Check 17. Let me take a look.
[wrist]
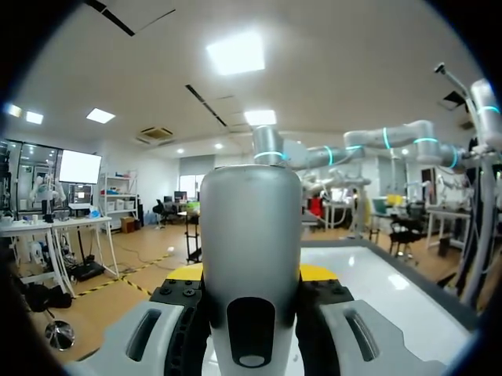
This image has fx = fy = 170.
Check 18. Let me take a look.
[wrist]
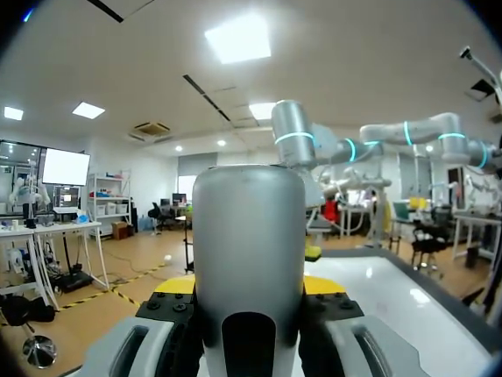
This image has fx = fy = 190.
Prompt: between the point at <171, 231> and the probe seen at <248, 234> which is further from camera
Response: point at <171, 231>

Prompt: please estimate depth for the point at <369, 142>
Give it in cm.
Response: 64

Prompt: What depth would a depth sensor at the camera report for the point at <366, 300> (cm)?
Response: 31

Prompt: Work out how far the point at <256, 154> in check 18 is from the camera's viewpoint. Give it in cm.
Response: 529

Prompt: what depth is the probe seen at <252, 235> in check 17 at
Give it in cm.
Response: 7

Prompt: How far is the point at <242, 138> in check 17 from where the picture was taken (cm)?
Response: 428

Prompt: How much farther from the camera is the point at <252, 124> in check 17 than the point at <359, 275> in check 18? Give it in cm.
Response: 308

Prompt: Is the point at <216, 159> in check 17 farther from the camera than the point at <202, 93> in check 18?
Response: yes

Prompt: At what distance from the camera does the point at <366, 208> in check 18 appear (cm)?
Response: 387

